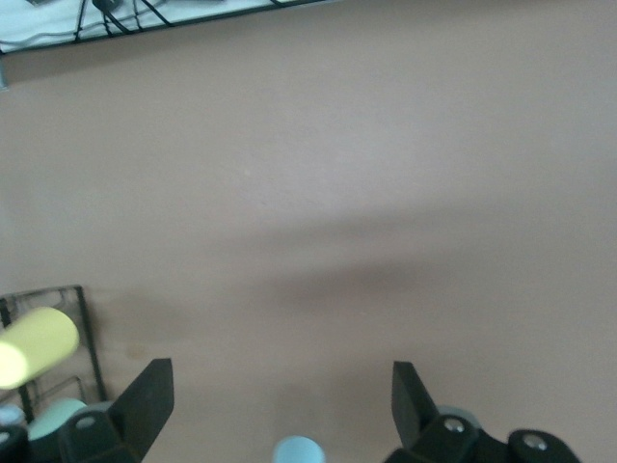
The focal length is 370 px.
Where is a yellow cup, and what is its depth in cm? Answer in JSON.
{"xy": [39, 346], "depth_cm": 44.0}
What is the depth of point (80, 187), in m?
0.547
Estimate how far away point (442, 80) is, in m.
0.494
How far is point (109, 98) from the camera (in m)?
0.528
